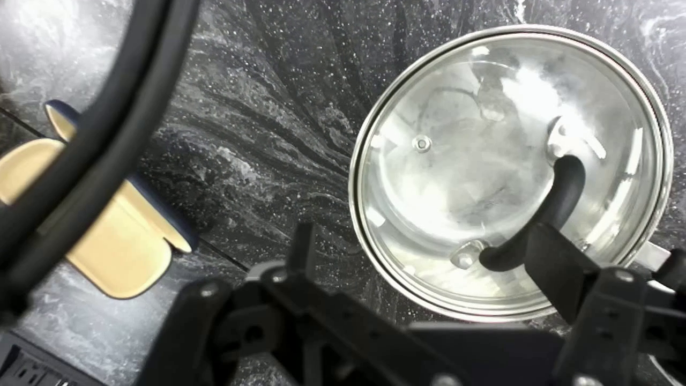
Prompt: Which lies at a shorter distance from the camera: the spot at (470, 331) or the lid at (472, 161)? Tell me briefly.
Response: Looks like the spot at (470, 331).

Prompt: Tell me the distance from the viewpoint to the spot at (420, 19). [m] Tell me briefly.
Response: It's 0.289 meters away.

Prompt: Am I right that the spot at (342, 178) is closer to the camera than the spot at (527, 365), or not?
Response: no

Prompt: whats closer to the camera the spot at (10, 336) or the spot at (445, 26)
Tell me briefly.
Response: The spot at (445, 26) is nearer the lens.

Prompt: How far away from the viewer does the spot at (353, 206) sit? [m] Tell me briefly.
Response: Maybe 0.232 meters.

